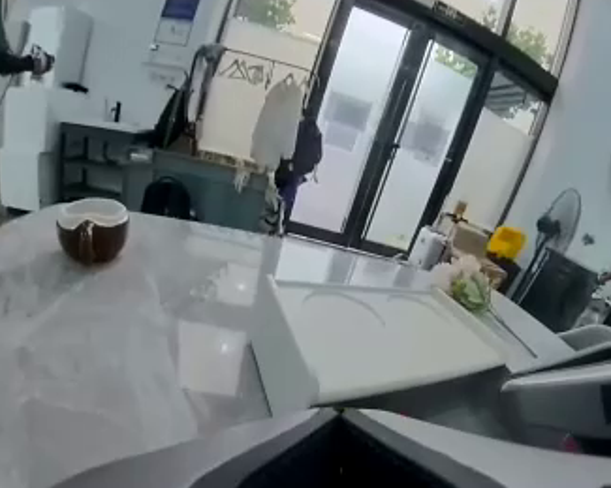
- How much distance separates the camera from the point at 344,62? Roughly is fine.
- 246 cm or so.
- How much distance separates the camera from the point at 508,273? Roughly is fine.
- 267 cm or so.
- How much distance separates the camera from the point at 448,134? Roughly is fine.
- 270 cm or so.
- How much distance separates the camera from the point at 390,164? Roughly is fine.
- 278 cm or so.
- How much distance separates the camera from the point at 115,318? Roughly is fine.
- 27 cm or so.
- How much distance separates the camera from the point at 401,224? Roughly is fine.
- 303 cm or so.
